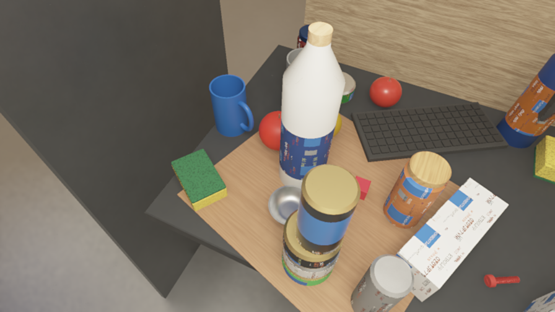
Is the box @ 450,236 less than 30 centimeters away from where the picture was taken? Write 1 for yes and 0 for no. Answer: 0
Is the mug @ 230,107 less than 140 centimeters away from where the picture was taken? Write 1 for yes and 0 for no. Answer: 1
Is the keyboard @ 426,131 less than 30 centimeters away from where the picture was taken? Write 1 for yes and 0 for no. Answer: 0
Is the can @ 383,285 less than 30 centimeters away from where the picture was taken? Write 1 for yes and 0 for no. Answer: 0
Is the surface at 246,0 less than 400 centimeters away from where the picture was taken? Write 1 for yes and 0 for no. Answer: 1
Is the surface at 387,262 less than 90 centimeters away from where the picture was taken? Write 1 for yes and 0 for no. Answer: 1
